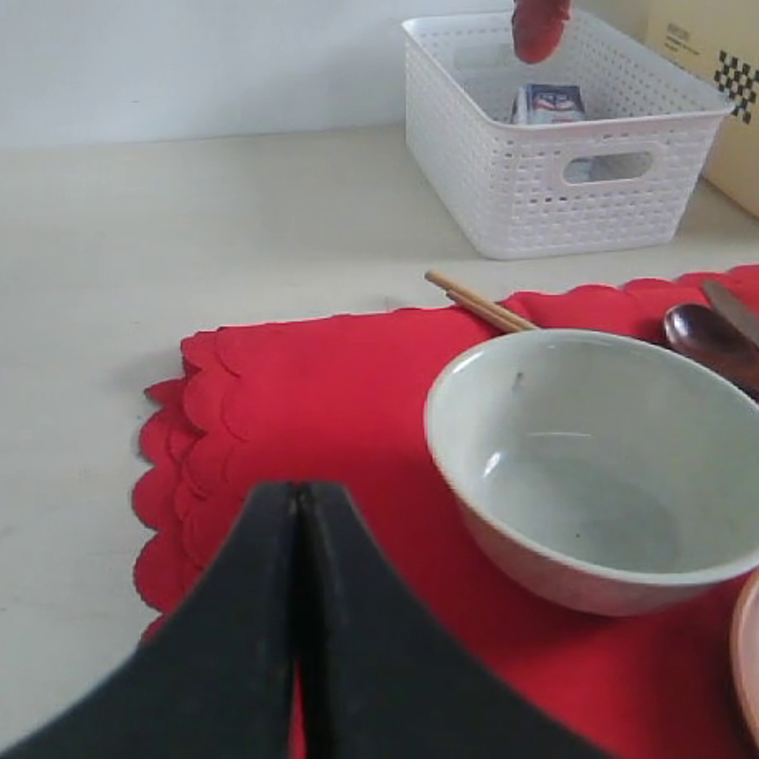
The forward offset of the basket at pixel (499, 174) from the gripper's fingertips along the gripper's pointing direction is 36.5 cm.
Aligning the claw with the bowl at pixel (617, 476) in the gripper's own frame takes 13.5 cm to the right and 11.0 cm down.
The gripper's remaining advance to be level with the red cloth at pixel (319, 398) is 25.2 cm.
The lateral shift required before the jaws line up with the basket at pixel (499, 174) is 11.5 cm to the right.
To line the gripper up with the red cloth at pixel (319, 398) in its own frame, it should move 1.0 cm to the right and 9.8 cm down.
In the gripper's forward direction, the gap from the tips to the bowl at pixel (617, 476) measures 20.2 cm.
